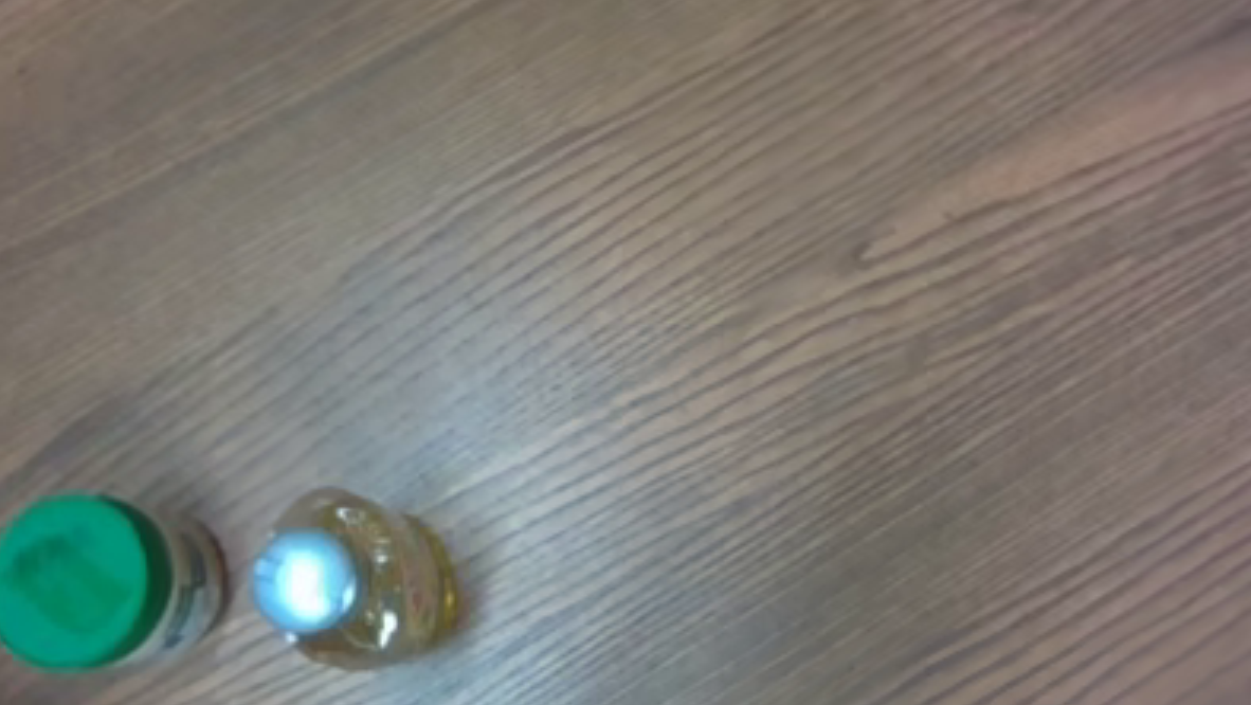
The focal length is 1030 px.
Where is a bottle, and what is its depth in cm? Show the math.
Position in the image: (354, 582)
Edge pixels: (328, 661), (386, 510)
Span in the image = sqrt((386 - 328)^2 + (661 - 510)^2) = 162 px
Real span ≈ 6.0 cm
Distance from the camera = focal length * real span / span in the image = 1030 * 6.0 / 162 = 38.1 cm
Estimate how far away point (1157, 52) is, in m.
0.481
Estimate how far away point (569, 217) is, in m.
0.487
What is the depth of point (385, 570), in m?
0.385
